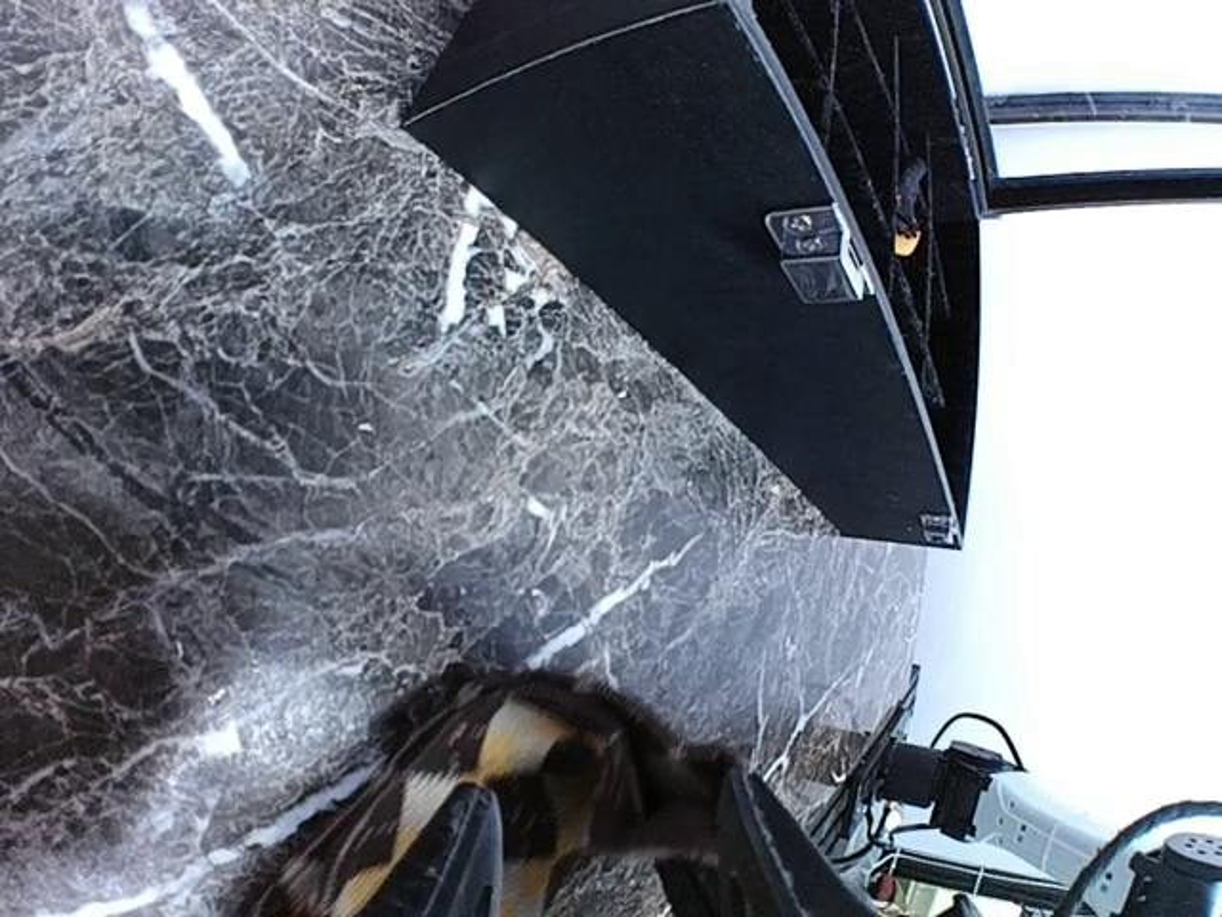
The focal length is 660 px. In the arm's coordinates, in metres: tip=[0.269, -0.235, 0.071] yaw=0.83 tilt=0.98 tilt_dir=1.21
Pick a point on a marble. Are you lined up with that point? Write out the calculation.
Marble: pixel (333, 447)
Where the gripper would land if lowered vertically: (376, 699)
Error right in the image ≈ -0.005 m
Error up in the image ≈ 0.055 m
Image right, in the arm's axes = (cos(yaw), sin(yaw)) = (cos(0.83), sin(0.83)) = (0.675, 0.738)
Image up, in the arm's axes = (-sin(yaw), cos(yaw)) = (-0.738, 0.675)
Move = error right * image right + error up * image up = -0.005 * (0.675, 0.738) + 0.055 * (-0.738, 0.675) = (-0.044, 0.033) m
Goal = tip + move = (0.269, -0.235) + (-0.044, 0.033) = (0.225, -0.202) m
Length of the move = sqrt((-0.044)^2 + 0.033^2) = 0.055 m
Lined up (within 0.02 m)? 0.055 >= 0.02, so no
